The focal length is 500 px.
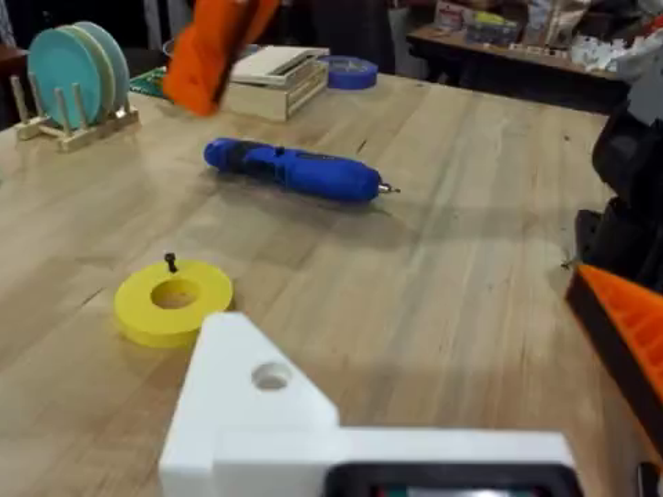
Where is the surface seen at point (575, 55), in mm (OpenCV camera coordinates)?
(978, -772, 2015)

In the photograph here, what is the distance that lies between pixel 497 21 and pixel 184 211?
6.564ft

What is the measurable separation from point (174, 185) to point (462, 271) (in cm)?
32.6

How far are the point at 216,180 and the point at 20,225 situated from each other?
201 mm

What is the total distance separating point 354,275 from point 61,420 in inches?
9.90

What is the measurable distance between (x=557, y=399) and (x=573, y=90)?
2.031m

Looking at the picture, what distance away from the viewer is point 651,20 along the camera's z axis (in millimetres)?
1996

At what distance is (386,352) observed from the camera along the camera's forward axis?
1.256ft

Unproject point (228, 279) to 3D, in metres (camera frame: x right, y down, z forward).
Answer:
(-0.085, 0.026, 0.414)

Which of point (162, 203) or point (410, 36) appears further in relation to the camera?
point (410, 36)

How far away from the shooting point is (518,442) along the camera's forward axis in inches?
4.31

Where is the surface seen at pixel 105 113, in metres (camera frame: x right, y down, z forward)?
(-0.289, -0.172, 0.648)

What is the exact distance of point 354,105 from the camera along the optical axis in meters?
0.823

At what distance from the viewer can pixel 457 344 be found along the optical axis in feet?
1.296

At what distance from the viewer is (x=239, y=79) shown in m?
0.727

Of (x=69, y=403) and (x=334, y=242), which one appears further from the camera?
(x=334, y=242)

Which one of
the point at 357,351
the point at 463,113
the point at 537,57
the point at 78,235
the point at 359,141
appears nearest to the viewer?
the point at 357,351

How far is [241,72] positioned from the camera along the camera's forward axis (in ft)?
2.390

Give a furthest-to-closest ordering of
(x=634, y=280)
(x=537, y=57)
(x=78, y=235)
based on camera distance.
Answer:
(x=537, y=57) → (x=78, y=235) → (x=634, y=280)

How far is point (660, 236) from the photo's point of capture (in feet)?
1.322

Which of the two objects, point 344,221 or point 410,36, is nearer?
point 344,221

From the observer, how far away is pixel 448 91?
917mm

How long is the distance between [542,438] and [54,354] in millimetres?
349
